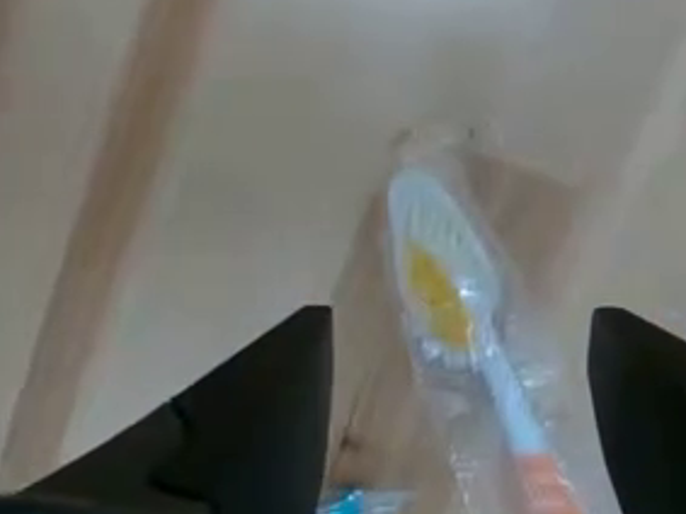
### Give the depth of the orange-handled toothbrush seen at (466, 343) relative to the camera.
around 146 mm

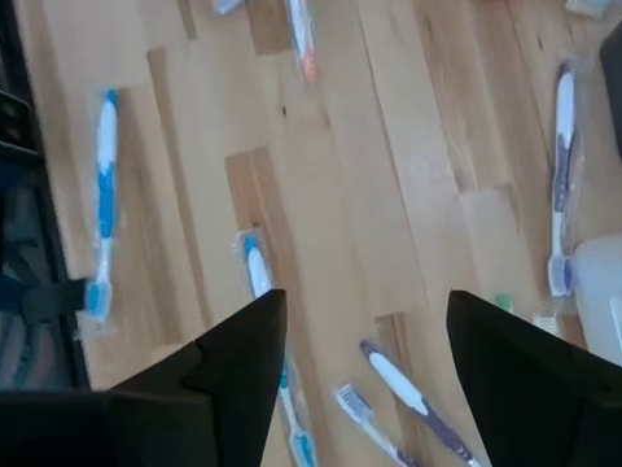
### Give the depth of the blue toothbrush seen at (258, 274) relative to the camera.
around 328 mm

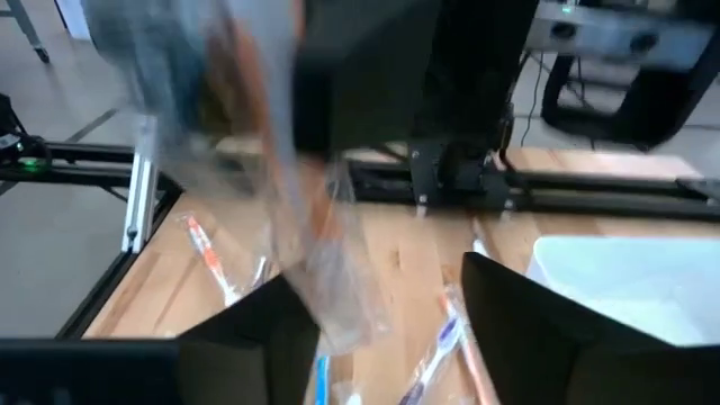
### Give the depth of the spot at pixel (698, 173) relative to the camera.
around 549 mm

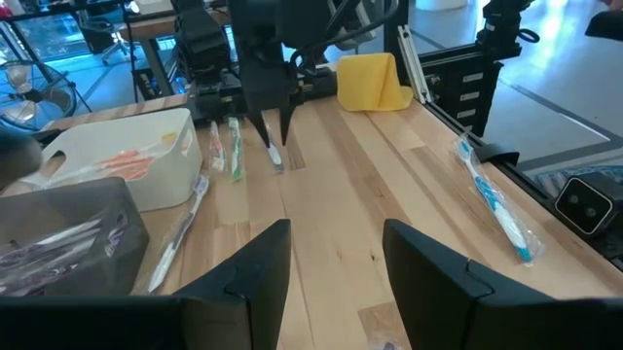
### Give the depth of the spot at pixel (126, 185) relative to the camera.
around 359 mm

